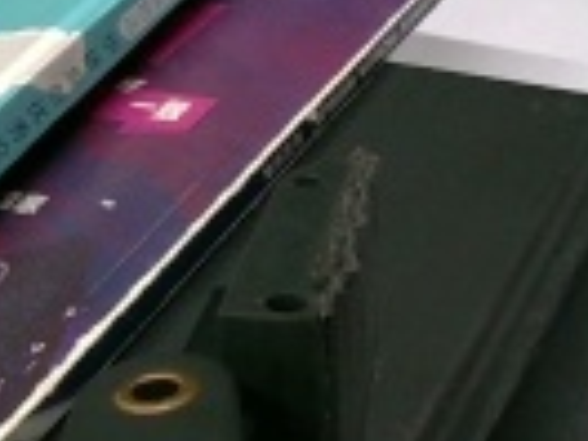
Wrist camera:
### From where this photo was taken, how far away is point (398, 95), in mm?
190mm.

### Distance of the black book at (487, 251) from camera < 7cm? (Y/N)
N.

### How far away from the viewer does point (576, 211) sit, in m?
0.16m.

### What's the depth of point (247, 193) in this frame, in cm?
17cm.

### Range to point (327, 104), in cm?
19cm.

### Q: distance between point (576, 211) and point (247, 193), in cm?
6cm.

